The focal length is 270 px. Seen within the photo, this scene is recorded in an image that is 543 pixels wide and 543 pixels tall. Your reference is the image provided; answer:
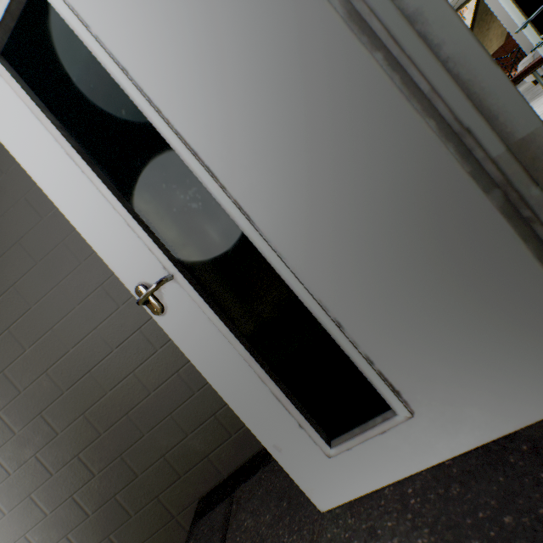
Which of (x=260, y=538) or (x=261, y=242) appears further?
(x=260, y=538)

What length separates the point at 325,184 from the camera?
2.38ft

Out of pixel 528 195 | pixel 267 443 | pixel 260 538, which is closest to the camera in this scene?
pixel 528 195

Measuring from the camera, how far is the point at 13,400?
5.32ft

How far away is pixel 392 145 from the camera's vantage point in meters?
0.67

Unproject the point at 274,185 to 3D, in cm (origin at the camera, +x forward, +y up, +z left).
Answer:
(76, 24, -1)

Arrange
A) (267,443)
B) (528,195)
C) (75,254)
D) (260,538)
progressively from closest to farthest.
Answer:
(528,195) < (267,443) < (260,538) < (75,254)

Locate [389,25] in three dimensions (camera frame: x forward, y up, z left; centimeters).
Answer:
(67, 60, -29)

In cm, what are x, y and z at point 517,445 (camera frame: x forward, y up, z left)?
(74, -47, -67)

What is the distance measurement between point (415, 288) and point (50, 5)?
1.34m

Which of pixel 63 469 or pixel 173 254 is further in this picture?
pixel 63 469

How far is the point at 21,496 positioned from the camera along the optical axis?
5.43ft

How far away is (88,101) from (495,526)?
1.58m

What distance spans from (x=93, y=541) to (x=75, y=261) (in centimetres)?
171

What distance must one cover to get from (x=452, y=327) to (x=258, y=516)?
3.78ft

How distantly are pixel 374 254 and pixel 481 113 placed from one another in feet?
1.40

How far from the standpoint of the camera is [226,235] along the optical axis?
0.84 metres

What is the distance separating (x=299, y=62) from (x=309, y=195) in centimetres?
32

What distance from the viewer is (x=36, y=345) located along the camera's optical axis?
1.60 meters

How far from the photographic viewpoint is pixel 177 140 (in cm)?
77

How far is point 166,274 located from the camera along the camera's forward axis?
894 millimetres

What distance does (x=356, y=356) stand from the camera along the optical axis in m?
0.80

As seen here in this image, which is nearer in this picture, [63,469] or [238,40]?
[238,40]
